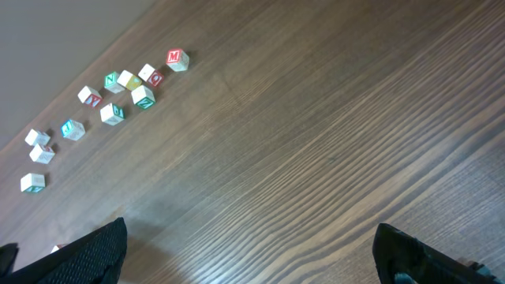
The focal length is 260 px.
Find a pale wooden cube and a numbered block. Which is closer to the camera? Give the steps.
Pale wooden cube: at (37, 137), depth: about 56.3 cm
Numbered block: at (177, 58), depth: about 48.3 cm
Depths: 48.3 < 56.3
Closer to the camera: numbered block
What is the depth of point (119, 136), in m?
0.51
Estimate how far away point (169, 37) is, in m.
0.55
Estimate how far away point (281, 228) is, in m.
0.36
